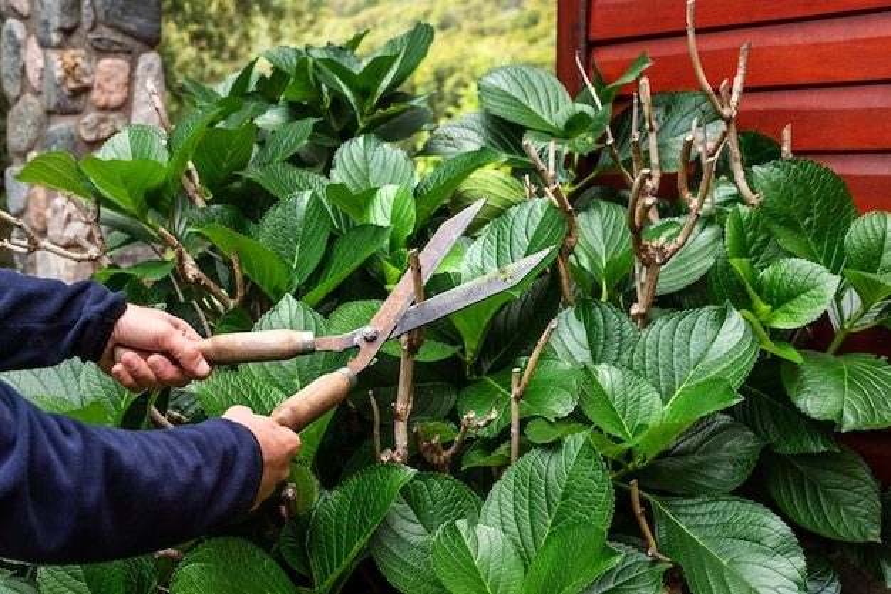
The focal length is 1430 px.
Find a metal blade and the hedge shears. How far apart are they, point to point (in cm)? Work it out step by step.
Metal blade: at (407, 285), depth ≈ 165.7 cm
Hedge shears: at (369, 332), depth ≈ 163.0 cm
Difference in the image plane ≈ 6.9 cm
Depth difference = 165.7 − 163.0 = 2.7 cm
Distance = √(difference in the image plane² + depth difference²) = √(6.9² + 2.7²) = 7.4 cm
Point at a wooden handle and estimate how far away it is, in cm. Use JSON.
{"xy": [256, 346], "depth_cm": 160.1}
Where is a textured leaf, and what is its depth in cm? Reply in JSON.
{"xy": [695, 349], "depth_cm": 176.1}
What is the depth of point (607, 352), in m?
1.814
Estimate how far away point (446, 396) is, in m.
1.842
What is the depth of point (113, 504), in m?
1.310
